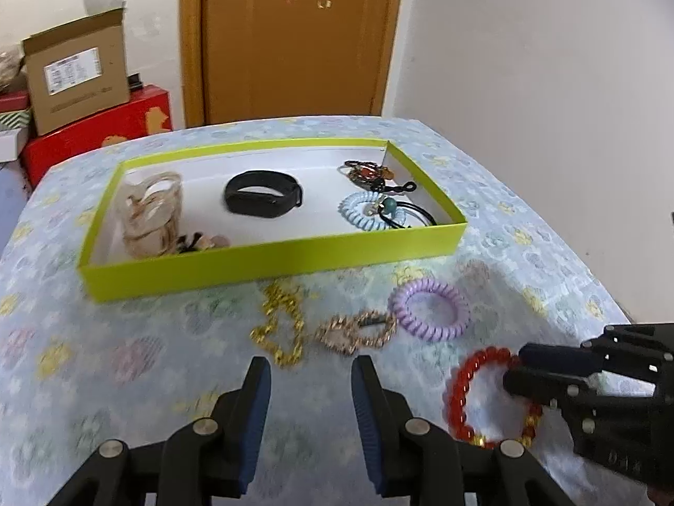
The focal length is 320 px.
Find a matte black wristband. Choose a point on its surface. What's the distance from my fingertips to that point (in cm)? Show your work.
Where the fingertips would meet: at (309, 365), depth ≈ 13.1 cm
Matte black wristband: at (263, 204), depth ≈ 24.3 cm
Ahead = object depth − fingertip depth = 24.3 − 13.1 = 11.2 cm
Right of the fingertips ≈ -3.6 cm
Down from the fingertips ≈ -9.4 cm
Total distance = √(ahead² + right² + down²) = √(11.2² + (-3.6)² + (-9.4)²) = 15.1 cm
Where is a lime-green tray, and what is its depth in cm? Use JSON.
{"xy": [295, 256], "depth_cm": 20.0}
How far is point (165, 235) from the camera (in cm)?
19.8
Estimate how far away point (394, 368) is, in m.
0.172
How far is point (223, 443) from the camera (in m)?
0.074
